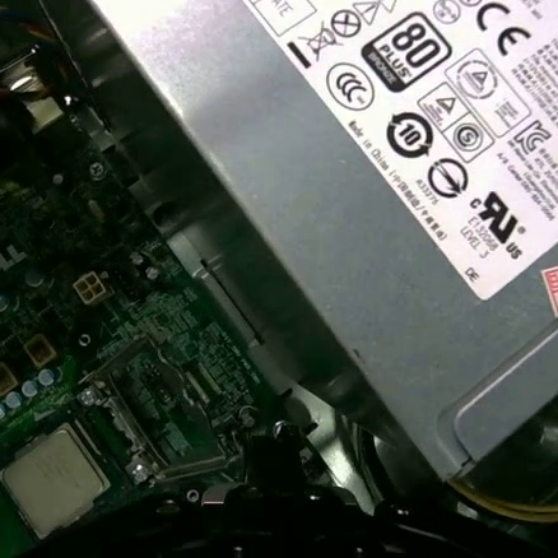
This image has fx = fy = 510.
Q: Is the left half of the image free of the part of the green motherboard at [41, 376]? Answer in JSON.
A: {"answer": "no"}
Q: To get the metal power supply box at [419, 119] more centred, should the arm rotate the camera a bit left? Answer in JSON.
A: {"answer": "no"}
